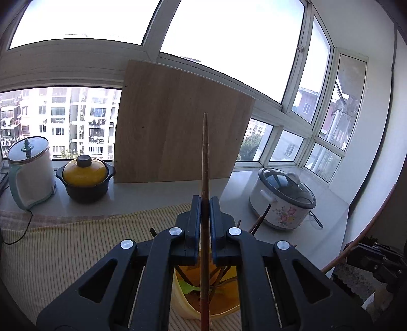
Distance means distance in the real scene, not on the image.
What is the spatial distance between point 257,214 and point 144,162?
447mm

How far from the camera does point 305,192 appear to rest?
1.709 feet

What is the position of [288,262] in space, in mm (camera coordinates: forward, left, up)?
(51, -37, -45)

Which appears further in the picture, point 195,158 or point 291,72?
point 291,72

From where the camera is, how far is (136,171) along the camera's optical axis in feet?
1.694

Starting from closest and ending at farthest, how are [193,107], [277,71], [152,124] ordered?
[152,124] → [193,107] → [277,71]

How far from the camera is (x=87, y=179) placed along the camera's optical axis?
1.098 ft

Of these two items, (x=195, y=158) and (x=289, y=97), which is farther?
(x=289, y=97)

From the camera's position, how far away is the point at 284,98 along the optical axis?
0.935 m

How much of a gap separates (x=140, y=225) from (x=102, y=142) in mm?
349

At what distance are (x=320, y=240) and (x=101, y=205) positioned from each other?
2.858ft

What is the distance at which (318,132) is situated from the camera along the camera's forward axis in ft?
4.536

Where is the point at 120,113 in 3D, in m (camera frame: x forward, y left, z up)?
(0.415, 0.254, 0.147)

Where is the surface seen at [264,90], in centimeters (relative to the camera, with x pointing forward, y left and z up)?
(82.0, -36.0, 42.0)

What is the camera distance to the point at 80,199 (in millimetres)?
336

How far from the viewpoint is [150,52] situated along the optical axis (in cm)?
38.5

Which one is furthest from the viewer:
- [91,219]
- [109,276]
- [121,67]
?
[121,67]

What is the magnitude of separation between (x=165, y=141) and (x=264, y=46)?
758mm

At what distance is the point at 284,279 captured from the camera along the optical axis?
4.4 cm

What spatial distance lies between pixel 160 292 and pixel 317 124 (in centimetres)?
186.8

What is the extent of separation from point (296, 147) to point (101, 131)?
1.686m

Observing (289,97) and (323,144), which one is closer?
(289,97)

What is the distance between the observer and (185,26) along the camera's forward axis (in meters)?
0.432
